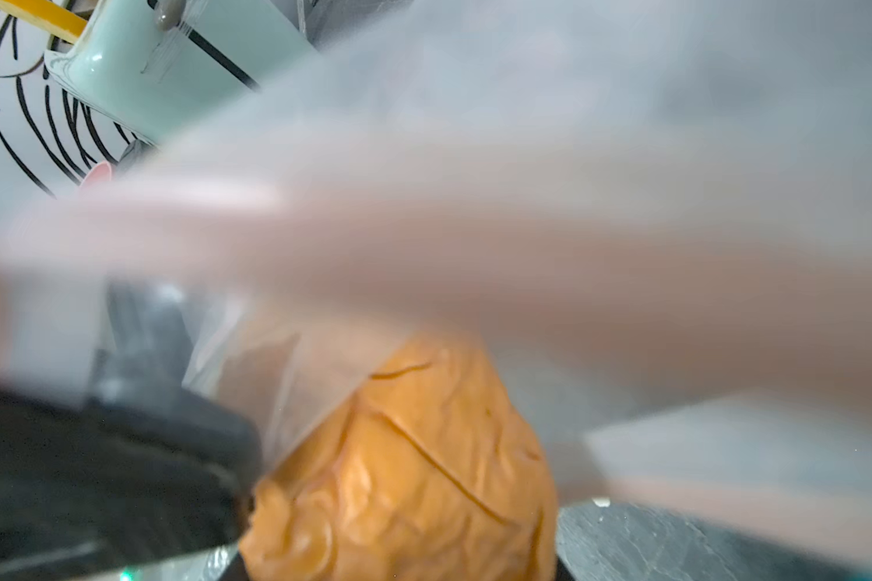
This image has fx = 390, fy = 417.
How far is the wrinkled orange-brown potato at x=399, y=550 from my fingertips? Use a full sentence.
The Euclidean distance from the gripper fingertips to the wrinkled orange-brown potato at x=399, y=550 is 4.3 centimetres.
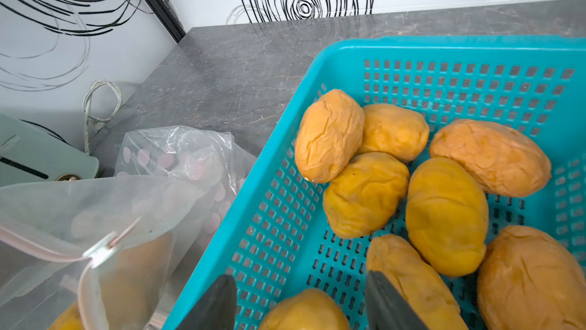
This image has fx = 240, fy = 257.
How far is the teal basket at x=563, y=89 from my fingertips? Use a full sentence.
The Euclidean distance from the gripper fingertips to the teal basket at x=563, y=89 is 25.2 centimetres.
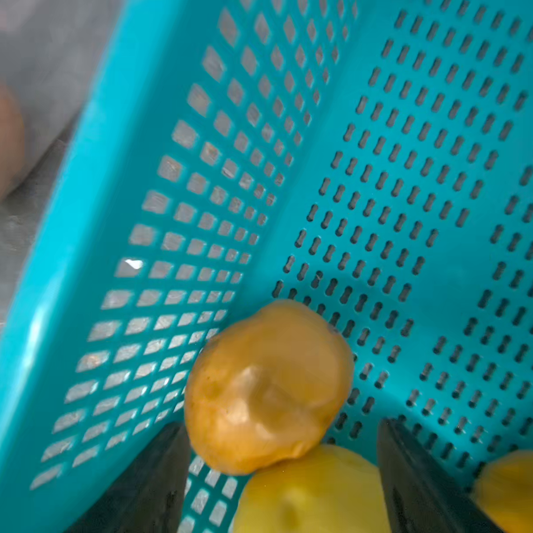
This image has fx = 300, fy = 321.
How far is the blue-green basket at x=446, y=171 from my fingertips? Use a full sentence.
The Euclidean distance from the gripper fingertips to the blue-green basket at x=446, y=171 is 14.4 centimetres.
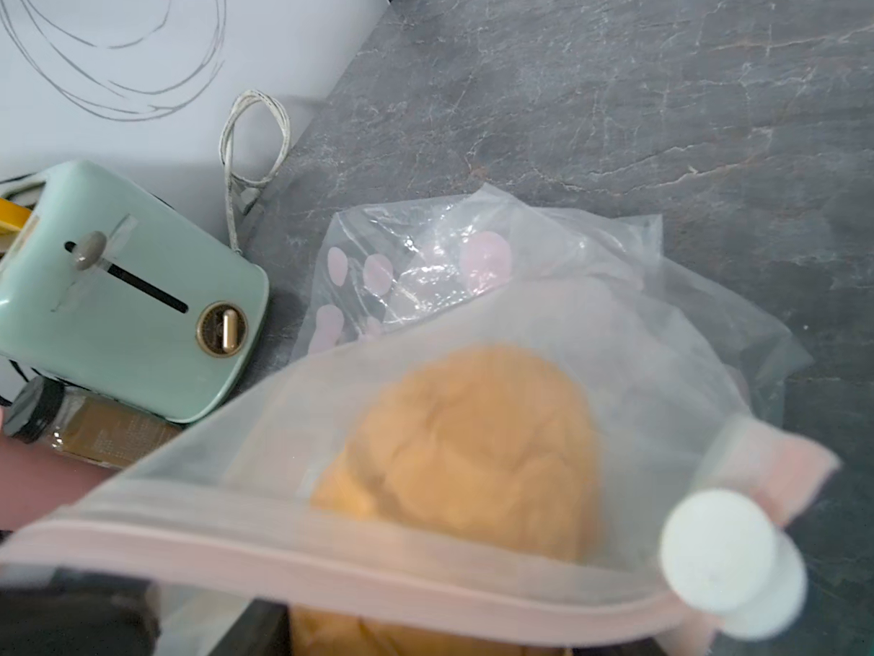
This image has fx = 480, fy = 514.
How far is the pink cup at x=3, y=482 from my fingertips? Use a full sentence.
The Euclidean distance from the gripper fingertips to the pink cup at x=3, y=482 is 38.0 centimetres.
